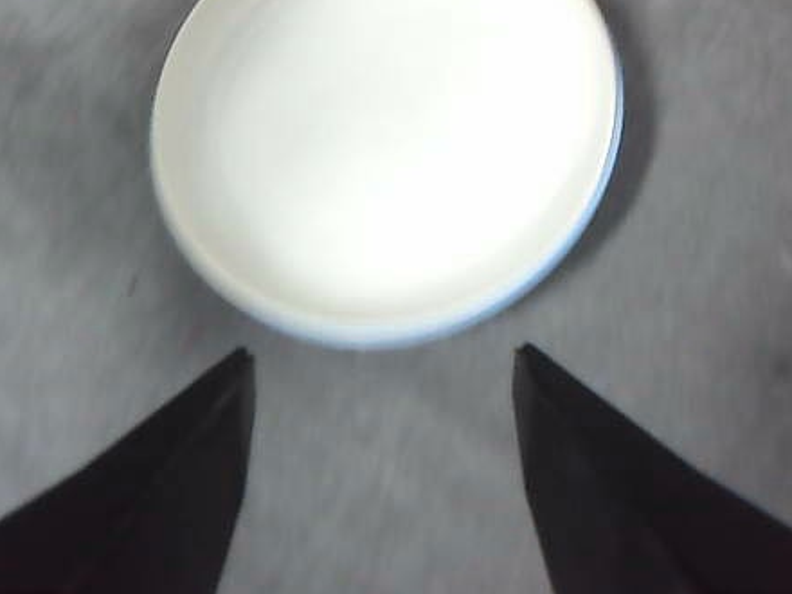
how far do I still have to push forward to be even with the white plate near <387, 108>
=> Around 253 mm to go.
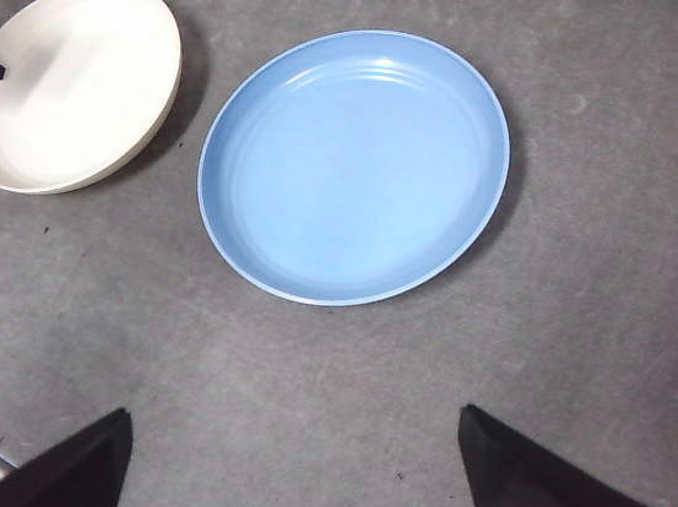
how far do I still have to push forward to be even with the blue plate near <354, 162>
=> Around 279 mm to go.
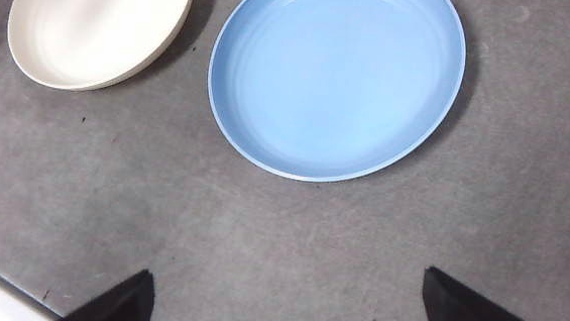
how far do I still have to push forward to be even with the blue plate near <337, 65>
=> Around 276 mm to go.
